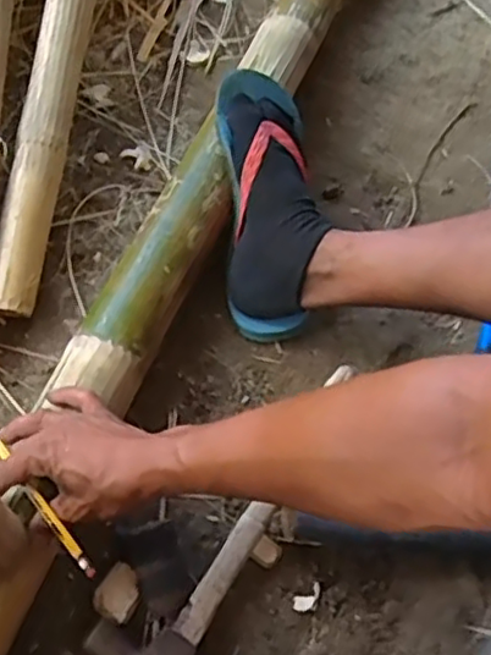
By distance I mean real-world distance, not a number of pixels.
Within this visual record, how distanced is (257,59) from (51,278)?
13.11 inches

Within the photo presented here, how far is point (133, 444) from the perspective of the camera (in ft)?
1.70

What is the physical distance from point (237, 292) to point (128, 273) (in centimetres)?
11.5

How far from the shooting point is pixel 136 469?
0.50m

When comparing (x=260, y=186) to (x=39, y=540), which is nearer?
(x=39, y=540)

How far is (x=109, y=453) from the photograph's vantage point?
0.52 metres

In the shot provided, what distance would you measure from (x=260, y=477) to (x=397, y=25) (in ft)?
2.49

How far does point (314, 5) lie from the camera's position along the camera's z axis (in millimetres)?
839

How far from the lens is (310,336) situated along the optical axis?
0.75 m

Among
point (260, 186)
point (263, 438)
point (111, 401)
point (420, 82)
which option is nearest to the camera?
point (263, 438)

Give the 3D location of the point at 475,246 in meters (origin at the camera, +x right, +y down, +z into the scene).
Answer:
(0.176, -0.063, 0.566)

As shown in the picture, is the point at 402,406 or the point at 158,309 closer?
the point at 402,406

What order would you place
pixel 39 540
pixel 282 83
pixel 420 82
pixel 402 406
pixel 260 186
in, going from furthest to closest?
pixel 420 82, pixel 282 83, pixel 260 186, pixel 39 540, pixel 402 406

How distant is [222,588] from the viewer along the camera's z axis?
0.61m

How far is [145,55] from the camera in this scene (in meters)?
0.90

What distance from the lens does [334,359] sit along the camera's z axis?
740 mm

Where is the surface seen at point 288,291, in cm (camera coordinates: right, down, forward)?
(4.0, -3.4, 68.1)

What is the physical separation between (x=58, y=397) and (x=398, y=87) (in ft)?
1.98

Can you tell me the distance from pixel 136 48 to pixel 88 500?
0.61 metres

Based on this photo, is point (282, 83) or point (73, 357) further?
point (282, 83)

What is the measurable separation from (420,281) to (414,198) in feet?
1.04

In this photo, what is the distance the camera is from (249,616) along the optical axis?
64.0cm

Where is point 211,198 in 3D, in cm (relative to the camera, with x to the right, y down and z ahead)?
(-3.3, -12.7, 71.1)
